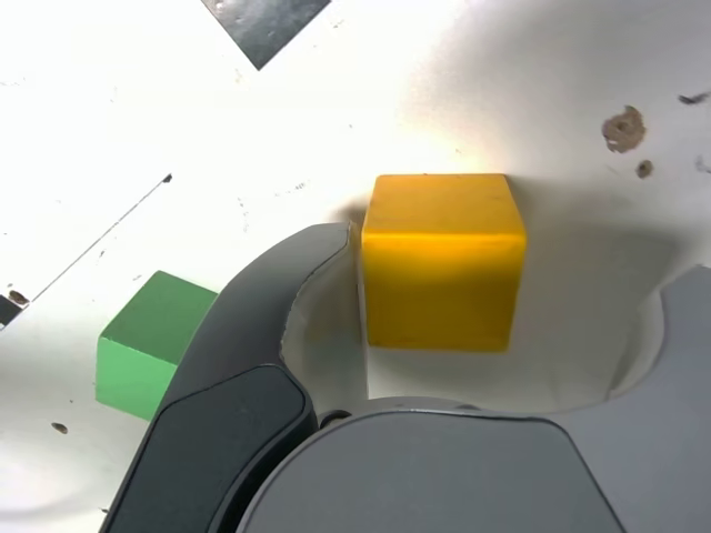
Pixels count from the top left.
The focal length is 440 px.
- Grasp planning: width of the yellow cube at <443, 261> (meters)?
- I'd put it at 0.039 m.
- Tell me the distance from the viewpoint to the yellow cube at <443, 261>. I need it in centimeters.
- It's about 10.7 cm away.
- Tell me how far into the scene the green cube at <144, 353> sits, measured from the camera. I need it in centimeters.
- That's 14.7 cm.
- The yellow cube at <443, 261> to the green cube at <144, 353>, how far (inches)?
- Looks like 4.2 in.
